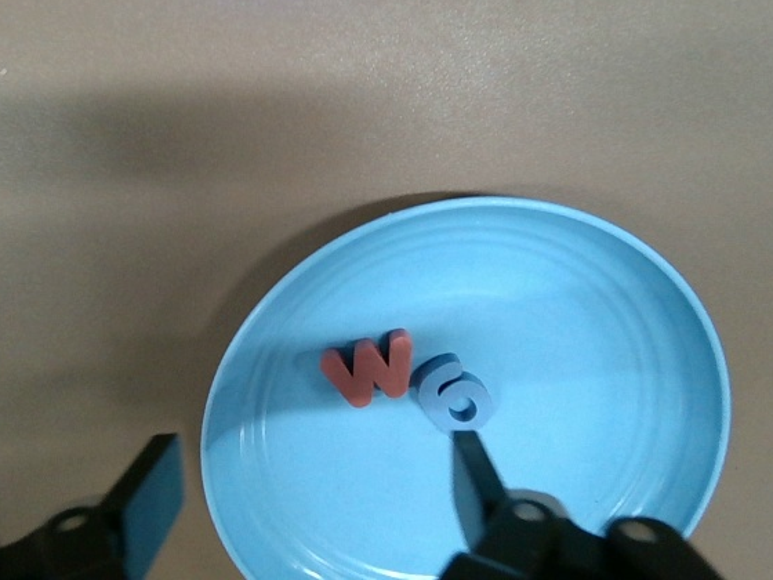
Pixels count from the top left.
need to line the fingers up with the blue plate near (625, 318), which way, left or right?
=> Right
